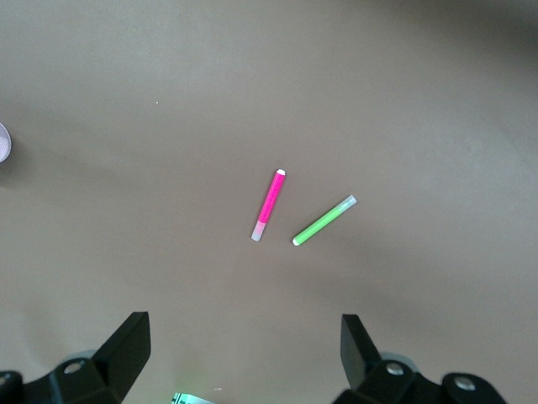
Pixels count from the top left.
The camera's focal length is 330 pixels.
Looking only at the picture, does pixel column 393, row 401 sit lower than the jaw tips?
yes

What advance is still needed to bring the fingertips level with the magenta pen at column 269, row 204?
around 40.3cm

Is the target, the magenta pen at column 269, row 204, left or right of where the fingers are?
right

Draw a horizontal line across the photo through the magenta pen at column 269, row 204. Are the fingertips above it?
no

